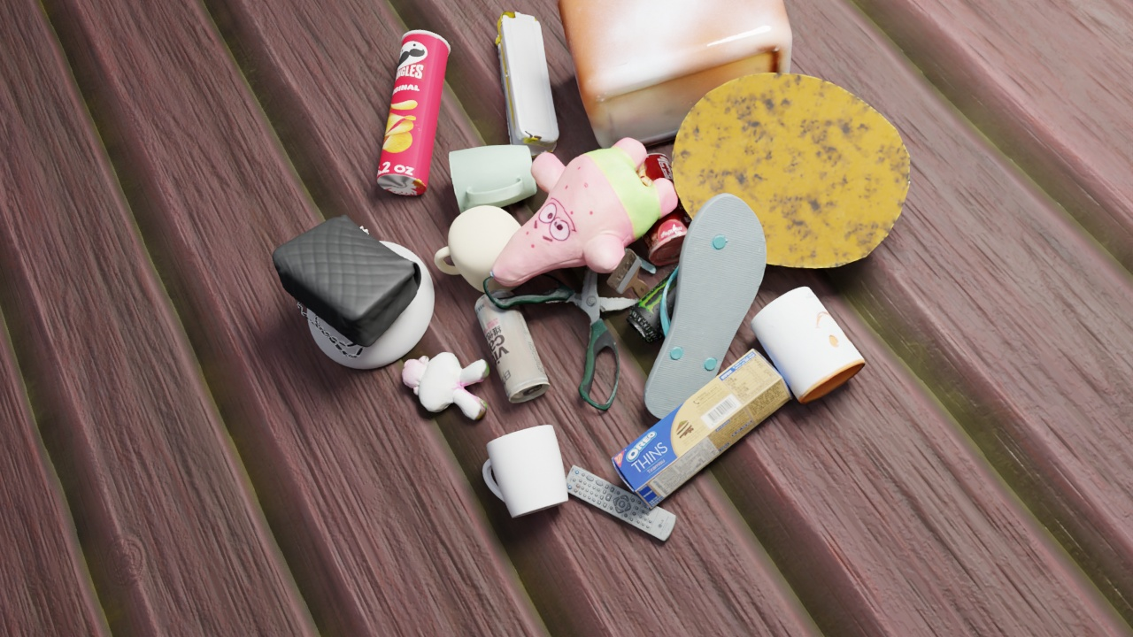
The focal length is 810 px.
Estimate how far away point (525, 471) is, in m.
0.906
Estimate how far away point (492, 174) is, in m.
1.006
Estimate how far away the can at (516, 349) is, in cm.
100.1
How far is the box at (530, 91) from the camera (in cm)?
111.5
